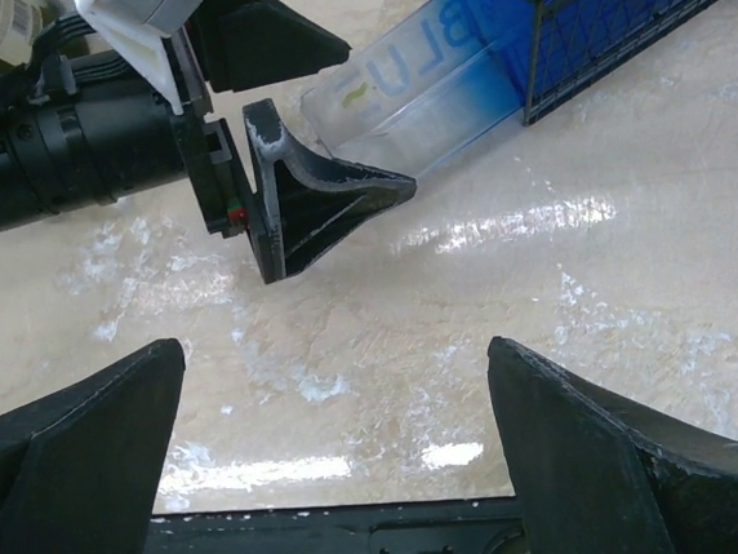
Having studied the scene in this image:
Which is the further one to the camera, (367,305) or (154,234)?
(154,234)

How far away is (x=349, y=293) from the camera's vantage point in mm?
382

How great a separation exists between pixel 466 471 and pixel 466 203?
17.2 centimetres

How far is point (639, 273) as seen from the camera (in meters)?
0.34

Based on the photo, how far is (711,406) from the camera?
1.090ft

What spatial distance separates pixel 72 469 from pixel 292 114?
0.34 metres

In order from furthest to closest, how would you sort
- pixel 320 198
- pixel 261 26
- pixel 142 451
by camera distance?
1. pixel 261 26
2. pixel 320 198
3. pixel 142 451

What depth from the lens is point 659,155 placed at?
0.35 meters

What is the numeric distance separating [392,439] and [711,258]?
8.72 inches

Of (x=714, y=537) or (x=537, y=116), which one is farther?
(x=537, y=116)

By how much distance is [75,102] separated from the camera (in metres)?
0.20

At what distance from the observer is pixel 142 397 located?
4.58 inches

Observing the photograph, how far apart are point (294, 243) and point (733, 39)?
0.29m

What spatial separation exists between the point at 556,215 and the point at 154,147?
0.809 feet

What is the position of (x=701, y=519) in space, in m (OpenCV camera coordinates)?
(0.038, 0.028, 0.065)

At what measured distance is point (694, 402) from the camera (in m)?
0.33

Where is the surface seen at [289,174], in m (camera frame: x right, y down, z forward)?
(-0.030, -0.038, 0.206)

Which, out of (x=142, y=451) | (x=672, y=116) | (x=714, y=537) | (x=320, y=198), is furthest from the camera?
(x=672, y=116)

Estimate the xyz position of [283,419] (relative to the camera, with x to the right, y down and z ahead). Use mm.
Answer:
(-60, 99, 388)

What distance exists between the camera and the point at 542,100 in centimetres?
33.3

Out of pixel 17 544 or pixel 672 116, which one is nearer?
pixel 17 544

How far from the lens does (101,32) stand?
0.15m

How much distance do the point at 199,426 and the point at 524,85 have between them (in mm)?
312
